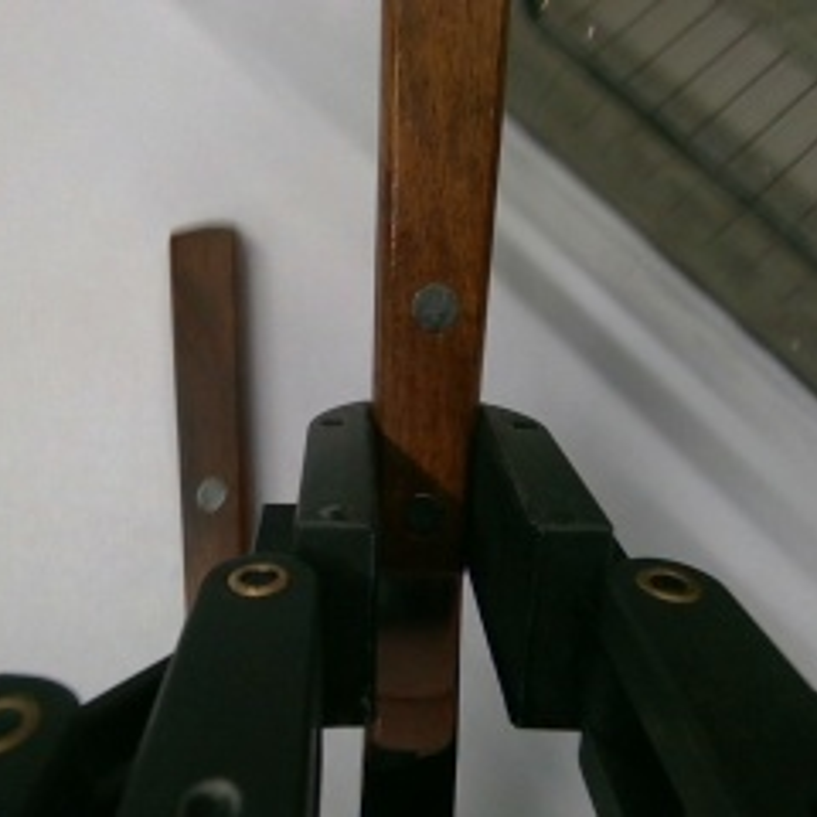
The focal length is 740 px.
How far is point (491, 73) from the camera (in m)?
0.078
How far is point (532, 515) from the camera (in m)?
0.071
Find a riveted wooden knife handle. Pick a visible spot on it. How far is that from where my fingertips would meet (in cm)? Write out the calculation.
Where the fingertips would meet: at (404, 452), depth: about 11.2 cm
Riveted wooden knife handle: at (212, 457), depth: about 14.8 cm
Ahead = object depth - fingertip depth = 14.8 - 11.2 = 3.6 cm
Right of the fingertips: about -3.5 cm
Down from the fingertips: about 0.3 cm
Total distance = sqrt(ahead^2 + right^2 + down^2) = sqrt(3.6^2 + (-3.5)^2 + 0.3^2) = 5.0 cm
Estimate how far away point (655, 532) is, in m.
0.150
